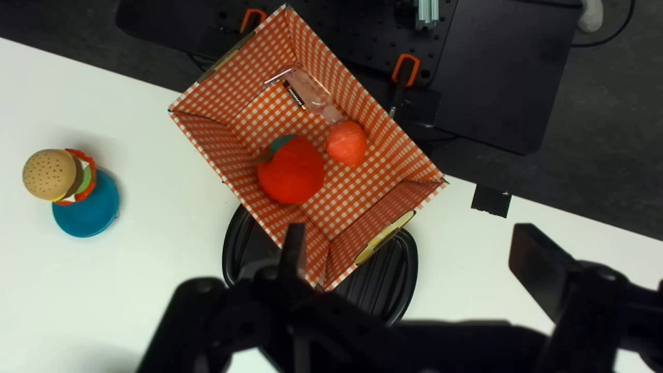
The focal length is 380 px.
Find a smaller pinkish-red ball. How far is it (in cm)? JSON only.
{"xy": [347, 142], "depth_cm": 44.8}
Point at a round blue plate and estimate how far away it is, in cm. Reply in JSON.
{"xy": [85, 210], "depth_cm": 54.0}
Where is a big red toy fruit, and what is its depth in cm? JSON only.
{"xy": [292, 171], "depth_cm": 42.9}
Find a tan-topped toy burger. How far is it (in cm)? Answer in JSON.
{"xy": [59, 176], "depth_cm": 49.1}
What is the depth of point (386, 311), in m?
0.507
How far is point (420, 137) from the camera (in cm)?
53.3
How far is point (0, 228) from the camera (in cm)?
55.1
